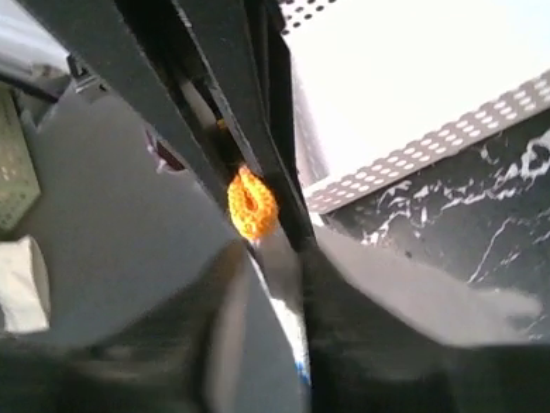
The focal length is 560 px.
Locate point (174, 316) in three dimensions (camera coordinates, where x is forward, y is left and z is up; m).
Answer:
(0.090, 0.016, -0.018)

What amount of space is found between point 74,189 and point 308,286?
2.450 feet

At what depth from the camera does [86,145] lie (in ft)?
2.593

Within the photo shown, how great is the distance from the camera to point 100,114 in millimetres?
782

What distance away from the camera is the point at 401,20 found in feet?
1.647

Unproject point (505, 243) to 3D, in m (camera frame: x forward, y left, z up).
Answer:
(0.425, -0.178, -0.028)

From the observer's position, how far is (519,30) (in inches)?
17.04

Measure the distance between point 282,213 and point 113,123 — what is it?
660mm

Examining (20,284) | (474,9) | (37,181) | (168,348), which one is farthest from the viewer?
(37,181)

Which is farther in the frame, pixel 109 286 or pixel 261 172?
pixel 109 286

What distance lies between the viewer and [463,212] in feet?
1.473

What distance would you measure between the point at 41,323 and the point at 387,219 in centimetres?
51.5

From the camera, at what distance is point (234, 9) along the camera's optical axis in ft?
0.429

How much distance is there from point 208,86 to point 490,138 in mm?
359

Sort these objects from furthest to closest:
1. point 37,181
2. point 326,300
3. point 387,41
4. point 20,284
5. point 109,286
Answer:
point 37,181, point 20,284, point 109,286, point 387,41, point 326,300

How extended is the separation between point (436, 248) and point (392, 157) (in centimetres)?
9.1

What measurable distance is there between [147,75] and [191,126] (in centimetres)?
1.7

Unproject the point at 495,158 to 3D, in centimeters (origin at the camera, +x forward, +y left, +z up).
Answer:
(43.9, -17.7, 3.9)

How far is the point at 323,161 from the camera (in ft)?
1.745

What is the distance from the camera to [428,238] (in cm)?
46.4

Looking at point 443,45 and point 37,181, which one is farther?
point 37,181

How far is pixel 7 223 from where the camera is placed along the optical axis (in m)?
0.845

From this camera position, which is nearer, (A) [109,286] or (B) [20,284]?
(A) [109,286]
